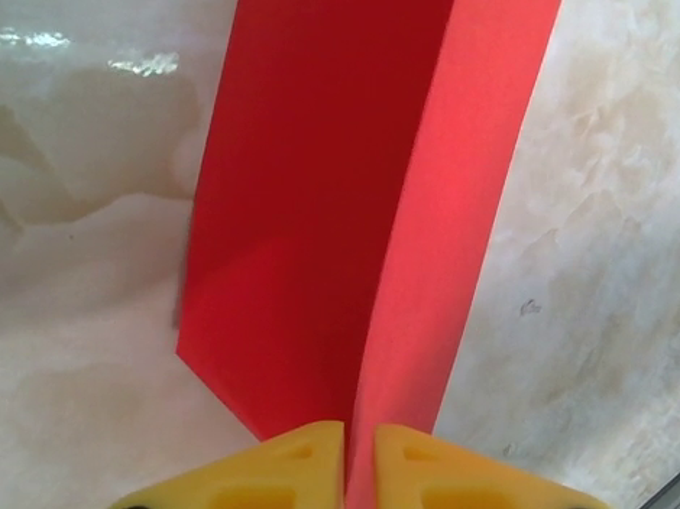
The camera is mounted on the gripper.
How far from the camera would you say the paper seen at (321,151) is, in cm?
10.7
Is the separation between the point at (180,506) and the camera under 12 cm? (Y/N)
Y
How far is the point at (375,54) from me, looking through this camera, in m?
0.103
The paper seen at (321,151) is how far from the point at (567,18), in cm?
10.2
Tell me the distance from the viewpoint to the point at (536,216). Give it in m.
0.190
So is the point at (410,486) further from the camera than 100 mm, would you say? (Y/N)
N
